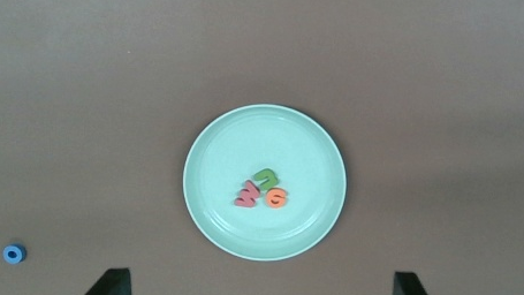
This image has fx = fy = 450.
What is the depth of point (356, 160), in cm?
56.1
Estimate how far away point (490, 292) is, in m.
0.589
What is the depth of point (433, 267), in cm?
58.4
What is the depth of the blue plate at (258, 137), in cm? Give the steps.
True size ≈ 19.7 cm
Edge pixels: (183, 182), (346, 182)
Size in pixels = 346 - 183 = 163 px
Distance from the camera = focal length * true size / size in pixels = 450 * 19.7 / 163 = 54.4 cm
